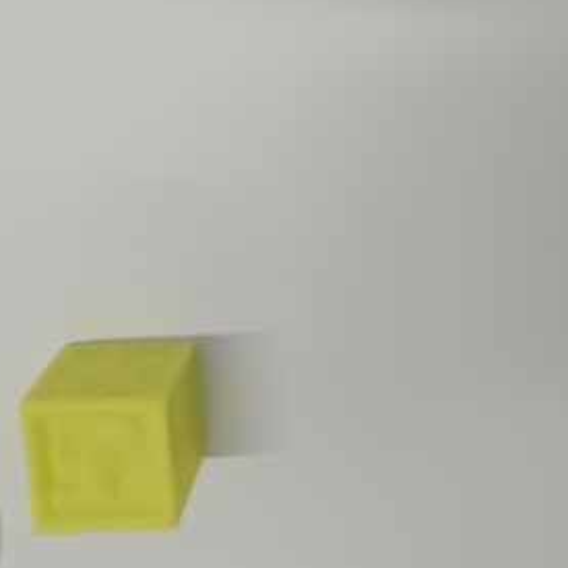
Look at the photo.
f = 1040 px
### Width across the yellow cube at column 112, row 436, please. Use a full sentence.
The yellow cube at column 112, row 436 is approximately 2.8 inches in width.

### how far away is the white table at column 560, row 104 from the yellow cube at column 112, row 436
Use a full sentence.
The real-world distance between the yellow cube at column 112, row 436 and the white table at column 560, row 104 is approximately 8.4 inches.

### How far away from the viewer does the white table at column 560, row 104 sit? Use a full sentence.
Relative to the camera, the white table at column 560, row 104 sits at a depth of 16.2 inches.

